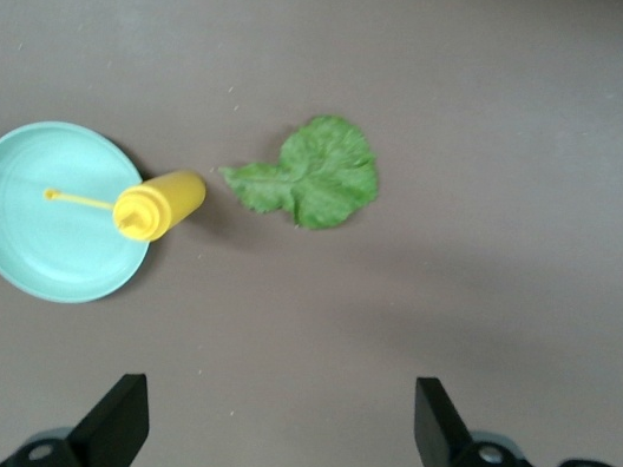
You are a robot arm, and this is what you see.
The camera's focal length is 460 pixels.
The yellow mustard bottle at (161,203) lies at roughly thirty-nine centimetres from the camera.
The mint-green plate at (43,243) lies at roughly fifty-three centimetres from the camera.
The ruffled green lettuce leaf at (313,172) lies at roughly fifty centimetres from the camera.
